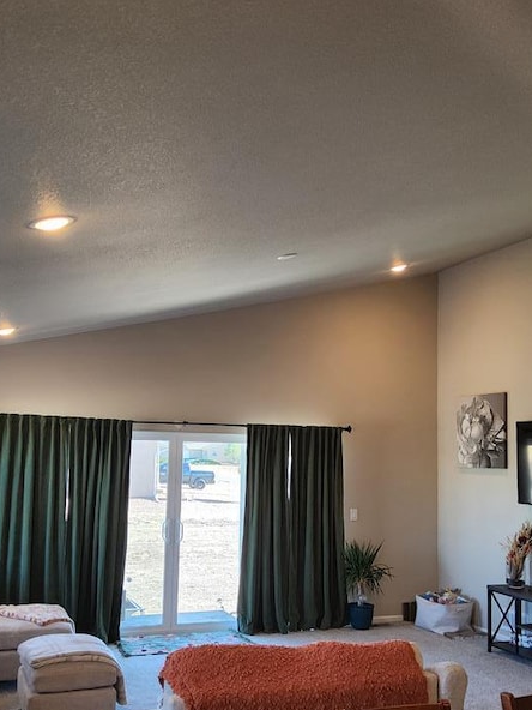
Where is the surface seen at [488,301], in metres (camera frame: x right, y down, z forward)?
(2.22, -0.52, 7.45)

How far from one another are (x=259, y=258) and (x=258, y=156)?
200 cm

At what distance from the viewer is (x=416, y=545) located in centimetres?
787

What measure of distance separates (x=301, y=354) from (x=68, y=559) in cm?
304

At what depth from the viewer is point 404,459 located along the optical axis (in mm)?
7943

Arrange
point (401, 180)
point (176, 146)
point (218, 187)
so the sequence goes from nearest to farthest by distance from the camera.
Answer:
point (176, 146), point (218, 187), point (401, 180)

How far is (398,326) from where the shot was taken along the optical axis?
8.07m

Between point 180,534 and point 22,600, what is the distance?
157cm

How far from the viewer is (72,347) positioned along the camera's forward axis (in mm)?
6806

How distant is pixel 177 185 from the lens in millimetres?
2935

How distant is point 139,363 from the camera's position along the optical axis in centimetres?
701

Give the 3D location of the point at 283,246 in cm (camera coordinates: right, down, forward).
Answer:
(11, -67, 464)

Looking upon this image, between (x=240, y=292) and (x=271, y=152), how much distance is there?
3.41 meters

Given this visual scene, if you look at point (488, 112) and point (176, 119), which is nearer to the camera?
point (176, 119)

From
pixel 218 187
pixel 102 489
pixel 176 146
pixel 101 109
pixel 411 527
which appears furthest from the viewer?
pixel 411 527

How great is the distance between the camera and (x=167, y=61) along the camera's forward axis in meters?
1.94

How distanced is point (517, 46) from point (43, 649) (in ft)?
12.9

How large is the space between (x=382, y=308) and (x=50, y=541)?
13.6ft

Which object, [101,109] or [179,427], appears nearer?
[101,109]

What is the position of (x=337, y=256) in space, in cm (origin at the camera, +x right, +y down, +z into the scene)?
(52, -71, 546)

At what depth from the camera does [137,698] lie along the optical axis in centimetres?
500

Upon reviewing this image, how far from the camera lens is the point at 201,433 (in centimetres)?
717

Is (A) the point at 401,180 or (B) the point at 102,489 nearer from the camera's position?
(A) the point at 401,180
